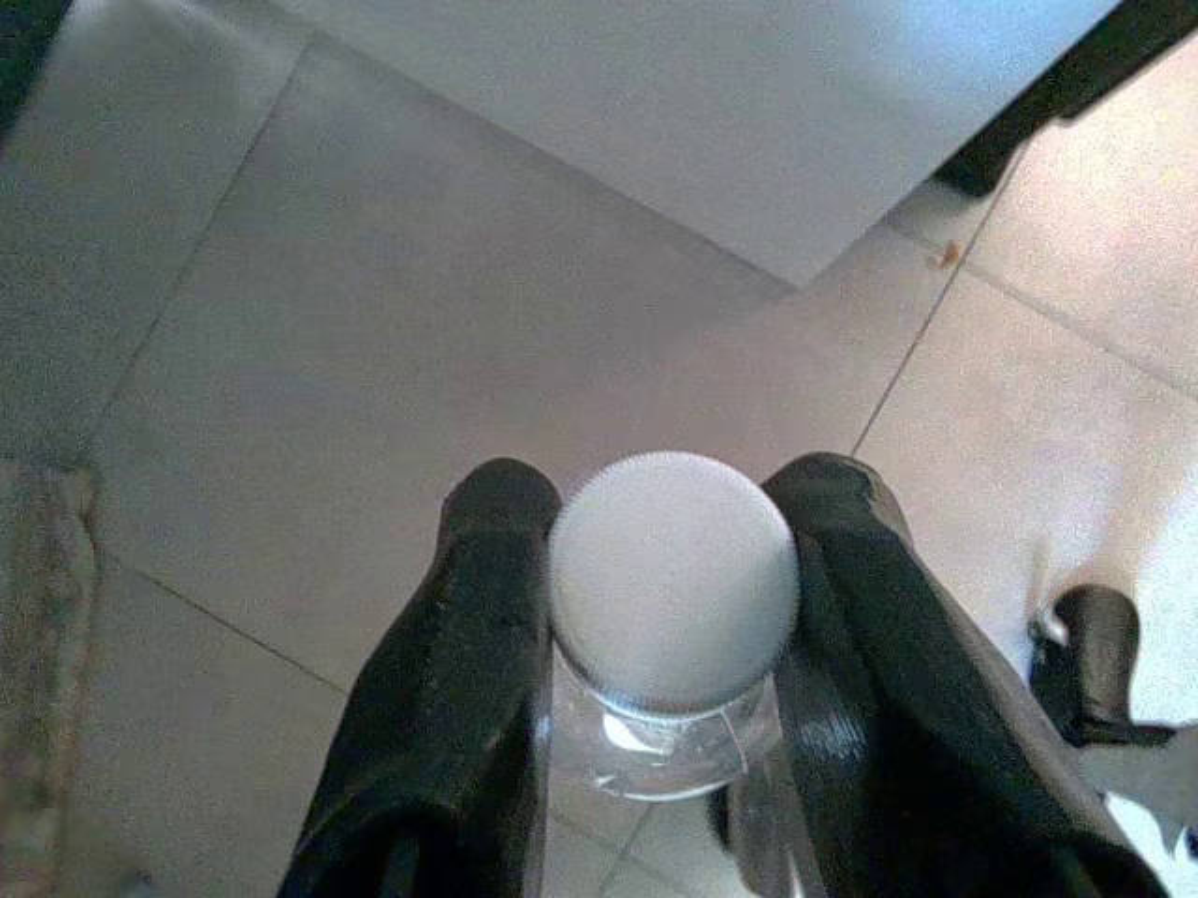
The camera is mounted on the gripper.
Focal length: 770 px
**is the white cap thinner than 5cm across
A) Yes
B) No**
A

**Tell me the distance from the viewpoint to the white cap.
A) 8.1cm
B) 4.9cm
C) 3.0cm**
A

